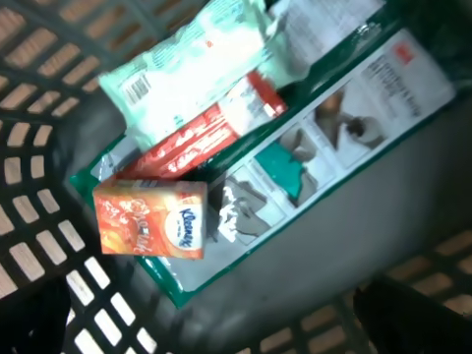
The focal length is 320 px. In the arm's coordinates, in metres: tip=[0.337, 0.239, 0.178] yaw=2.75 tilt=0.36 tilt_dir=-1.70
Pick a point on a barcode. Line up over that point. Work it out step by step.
Barcode: at (138, 88)
Spot straight below the gripper: (231, 200)
Gap right in the picture ≈ -0.067 m
Gap up in the picture ≈ 0.081 m
Picture right, in the arm's axes = (cos(yaw), sin(yaw)) = (cos(2.75), sin(2.75)) = (-0.924, 0.382)
Picture up, in the arm's axes = (-sin(yaw), cos(yaw)) = (-0.382, -0.924)
Move = gap right × picture right + gap up × picture up = -0.067 × (-0.924, 0.382) + 0.081 × (-0.382, -0.924) = (0.031, -0.100) m
Target = tip + move = (0.337, 0.239) + (0.031, -0.100) = (0.368, 0.139) m
Length of the move = √(0.031² + (-0.100)²) = 0.105 m
Lined up already (within 0.02 m)? 0.105 ≥ 0.02, so no
